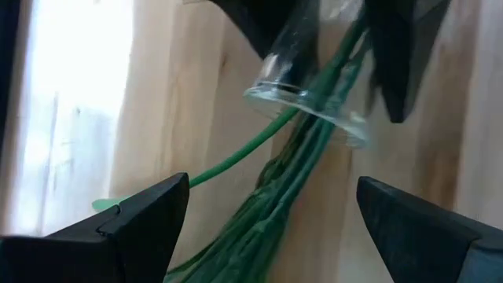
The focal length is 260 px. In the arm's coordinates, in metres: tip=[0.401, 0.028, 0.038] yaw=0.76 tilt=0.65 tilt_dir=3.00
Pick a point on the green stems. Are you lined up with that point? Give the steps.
Green stems: pixel (302, 170)
Where the gripper would land, going straight down: (276, 188)
Offset right in the picture ≈ 0.014 m
Offset up in the picture ≈ 0.007 m
Picture right, in the arm's axes = (cos(yaw), sin(yaw)) = (cos(0.76), sin(0.76)) = (0.725, 0.689)
Picture up, in the arm's axes = (-sin(yaw), cos(yaw)) = (-0.689, 0.725)
Move = offset right × picture right + offset up × picture up = 0.014 × (0.725, 0.689) + 0.007 × (-0.689, 0.725) = (0.005, 0.015) m
Target = tip + move = (0.401, 0.028) + (0.005, 0.015) = (0.406, 0.043) m
Length of the move = √(0.005² + 0.015²) = 0.016 m
Lined up (within 0.02 m)? 0.016 < 0.02, so yes
